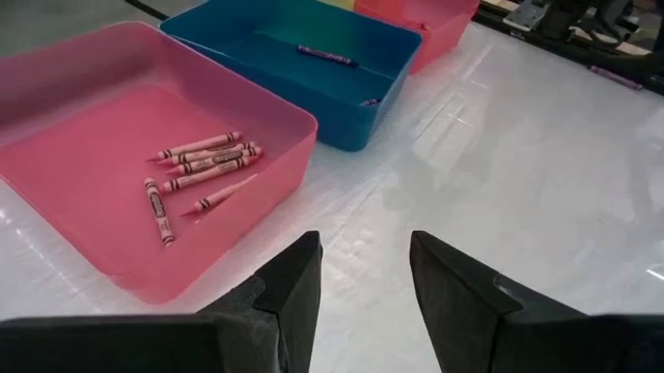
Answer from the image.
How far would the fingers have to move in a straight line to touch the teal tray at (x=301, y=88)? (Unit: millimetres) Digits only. 252
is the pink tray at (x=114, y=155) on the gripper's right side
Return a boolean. false
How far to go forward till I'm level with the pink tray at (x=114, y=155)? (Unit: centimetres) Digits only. 20.9
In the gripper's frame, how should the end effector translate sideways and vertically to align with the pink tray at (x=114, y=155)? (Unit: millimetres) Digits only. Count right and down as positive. -218, 21
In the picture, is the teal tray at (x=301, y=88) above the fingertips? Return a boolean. true
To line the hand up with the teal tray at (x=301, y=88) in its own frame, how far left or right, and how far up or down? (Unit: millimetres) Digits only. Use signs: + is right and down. -43, -37
